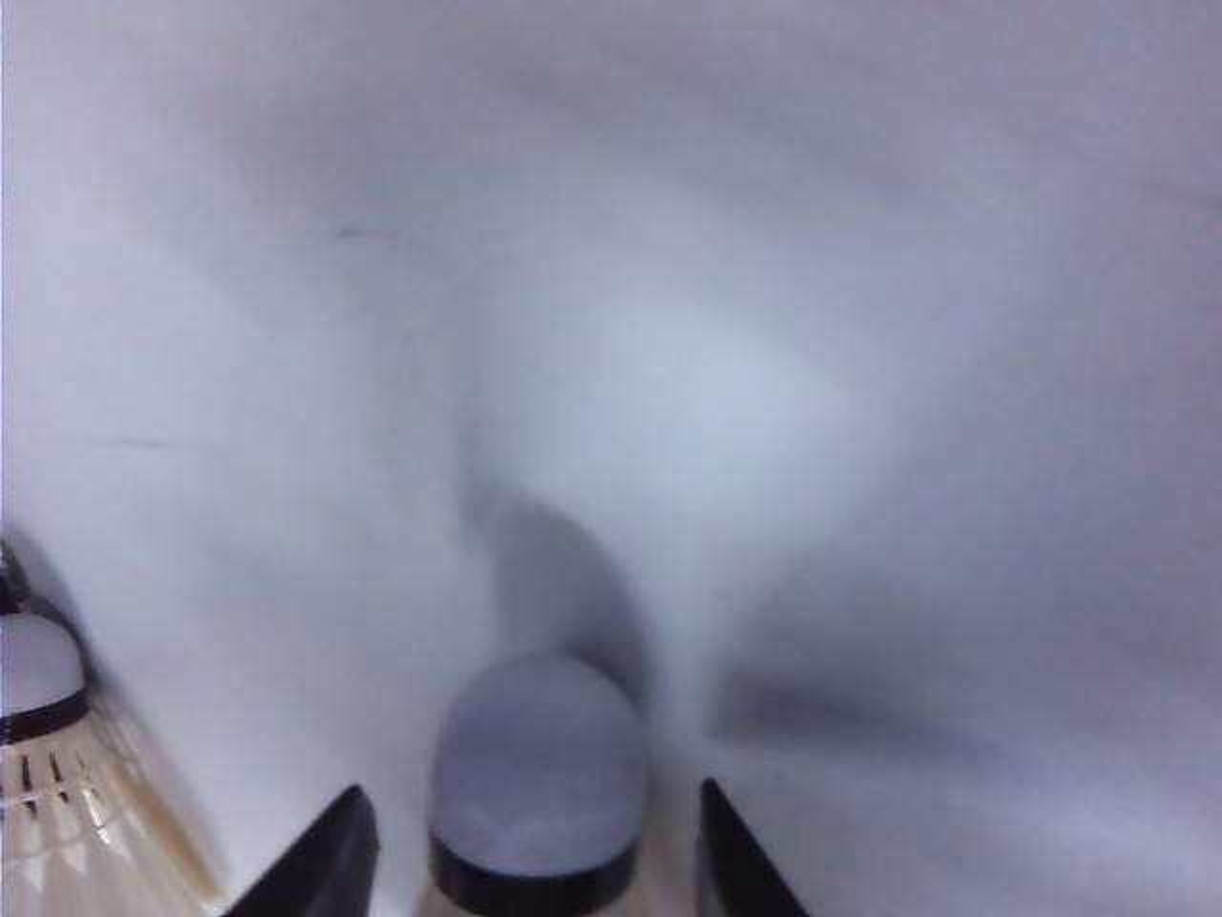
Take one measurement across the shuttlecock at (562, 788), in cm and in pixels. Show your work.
Physical size: about 2.5 cm
Edge pixels: (431, 783), (643, 792)
Apparent size = sqrt((643 - 431)^2 + (792 - 783)^2) = 212 px
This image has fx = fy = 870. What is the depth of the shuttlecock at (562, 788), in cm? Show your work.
Distance = focal length * physical size / apparent size = 870 * 2.5 / 212 = 10.3 cm
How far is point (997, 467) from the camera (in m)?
0.078
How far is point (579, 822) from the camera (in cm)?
9.5
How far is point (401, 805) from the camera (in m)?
0.158
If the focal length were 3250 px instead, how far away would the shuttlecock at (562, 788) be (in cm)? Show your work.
Distance = focal length * physical size / apparent size = 3250 * 2.5 / 212 = 38.3 cm
